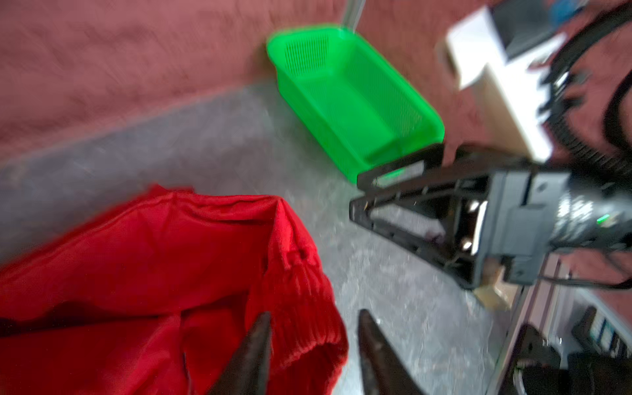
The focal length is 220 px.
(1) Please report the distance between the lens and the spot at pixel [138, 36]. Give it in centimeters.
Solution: around 34.3 centimeters
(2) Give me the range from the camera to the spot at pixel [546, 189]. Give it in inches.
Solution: around 4.1 inches
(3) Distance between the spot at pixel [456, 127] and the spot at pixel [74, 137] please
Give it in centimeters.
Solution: around 77.7 centimeters
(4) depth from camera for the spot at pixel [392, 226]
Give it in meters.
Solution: around 0.140 meters
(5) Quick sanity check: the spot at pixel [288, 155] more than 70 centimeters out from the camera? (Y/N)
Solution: N
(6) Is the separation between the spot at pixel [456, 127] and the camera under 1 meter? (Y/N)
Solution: Y
